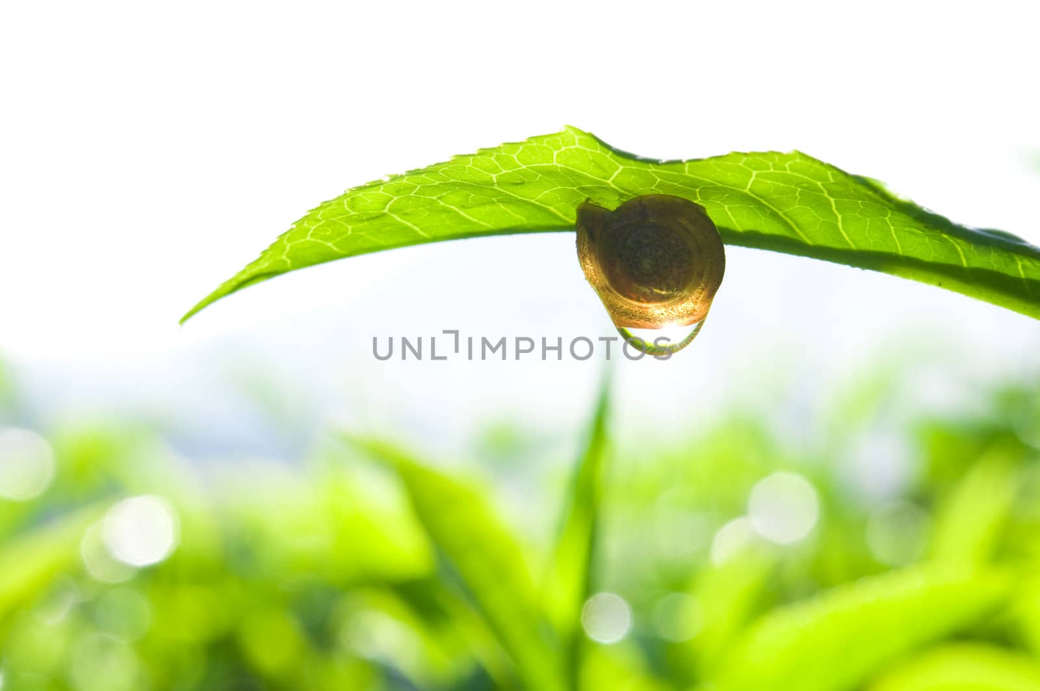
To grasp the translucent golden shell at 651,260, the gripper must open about 0.5 inches.
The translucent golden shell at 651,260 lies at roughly 3.9 inches from the camera.
